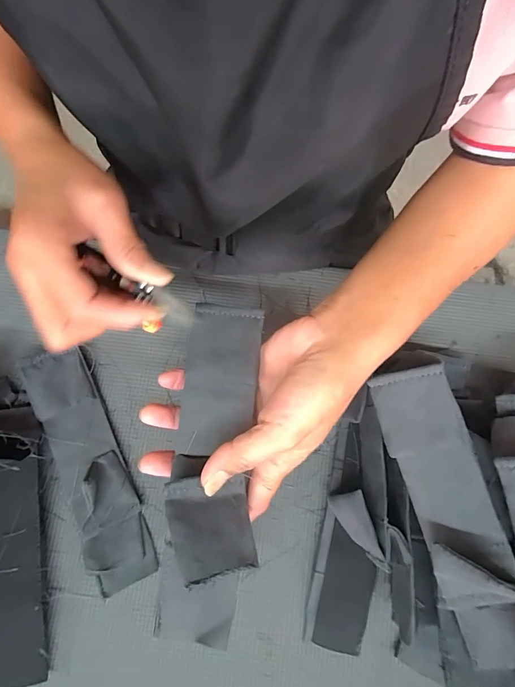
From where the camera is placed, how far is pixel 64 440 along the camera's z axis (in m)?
0.291

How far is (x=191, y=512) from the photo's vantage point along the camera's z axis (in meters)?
0.190

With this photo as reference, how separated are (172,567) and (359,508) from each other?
129 mm

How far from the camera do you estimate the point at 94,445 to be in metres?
0.296

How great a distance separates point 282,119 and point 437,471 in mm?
216

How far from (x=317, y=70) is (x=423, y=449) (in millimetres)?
208

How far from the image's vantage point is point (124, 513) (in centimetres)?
28.3

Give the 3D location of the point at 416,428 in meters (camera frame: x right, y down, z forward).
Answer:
(0.098, 0.053, 0.228)

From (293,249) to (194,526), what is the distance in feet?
0.753

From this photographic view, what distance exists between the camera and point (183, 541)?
0.180 meters

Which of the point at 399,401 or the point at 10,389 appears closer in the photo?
the point at 399,401

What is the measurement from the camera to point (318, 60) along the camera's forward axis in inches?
5.92

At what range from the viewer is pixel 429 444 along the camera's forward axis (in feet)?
0.742

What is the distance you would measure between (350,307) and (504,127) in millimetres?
133

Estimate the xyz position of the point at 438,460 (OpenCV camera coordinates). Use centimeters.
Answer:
(11.2, 7.3, 22.7)

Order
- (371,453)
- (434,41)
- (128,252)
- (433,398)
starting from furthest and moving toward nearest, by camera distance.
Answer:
(371,453) > (433,398) > (128,252) > (434,41)

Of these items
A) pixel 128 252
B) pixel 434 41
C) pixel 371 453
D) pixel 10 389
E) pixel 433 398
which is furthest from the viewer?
pixel 10 389

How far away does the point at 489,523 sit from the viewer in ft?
0.727

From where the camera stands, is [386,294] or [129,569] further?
[129,569]

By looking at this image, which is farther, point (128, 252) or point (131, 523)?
point (131, 523)

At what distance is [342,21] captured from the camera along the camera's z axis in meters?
0.141

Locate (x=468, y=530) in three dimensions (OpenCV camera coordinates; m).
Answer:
(0.130, 0.116, 0.225)

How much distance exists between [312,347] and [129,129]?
0.529 ft
